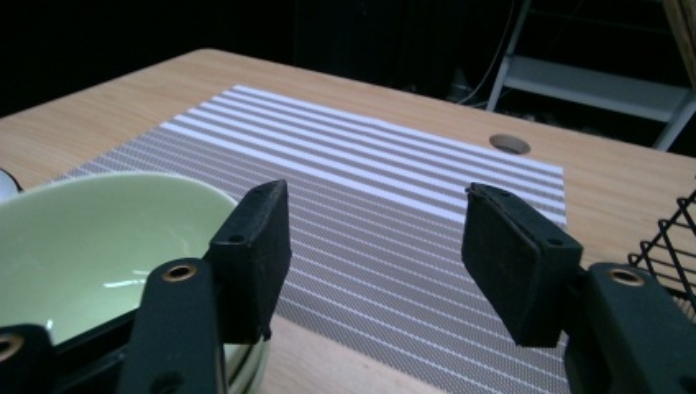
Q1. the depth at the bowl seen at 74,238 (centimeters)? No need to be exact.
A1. 17

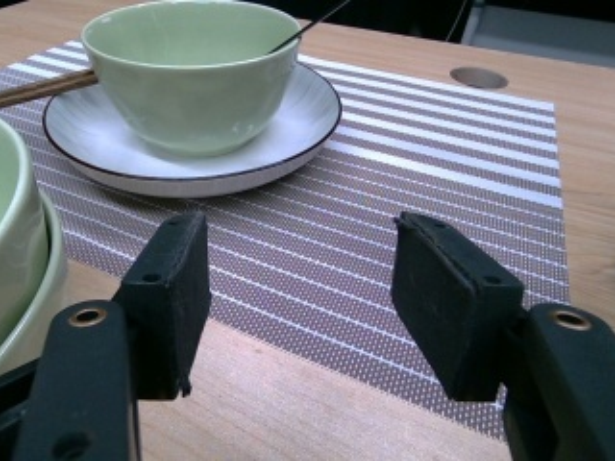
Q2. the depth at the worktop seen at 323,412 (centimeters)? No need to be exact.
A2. 15

